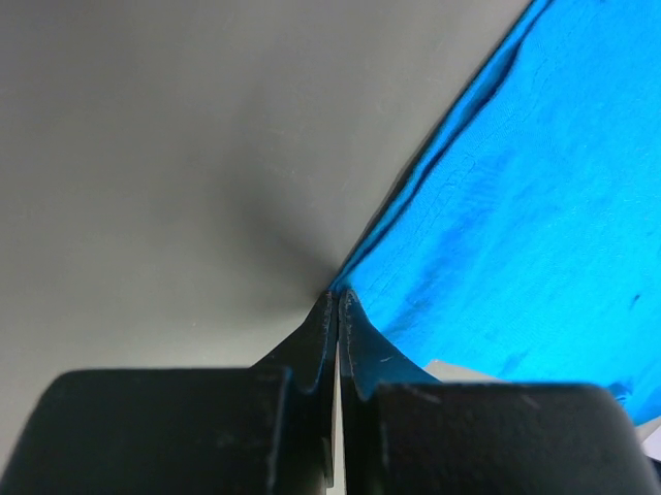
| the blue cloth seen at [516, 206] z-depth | 16.8 centimeters |
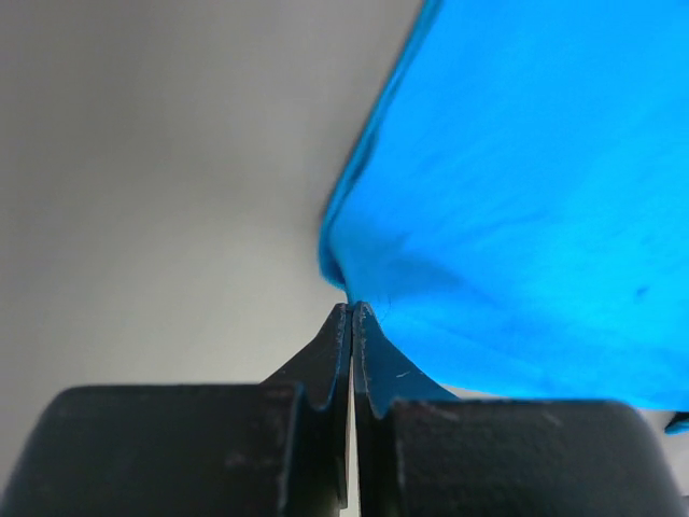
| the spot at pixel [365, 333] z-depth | 11.2 centimeters |
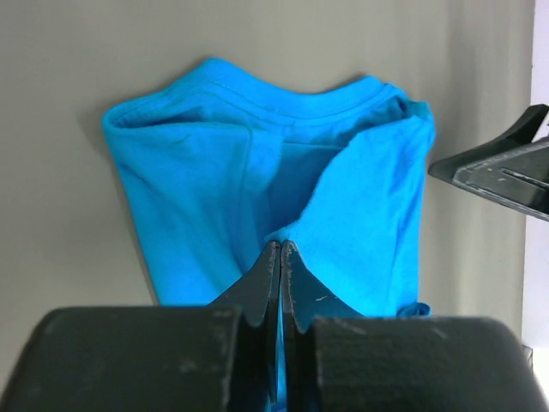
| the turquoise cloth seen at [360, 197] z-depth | 24.8 centimeters |
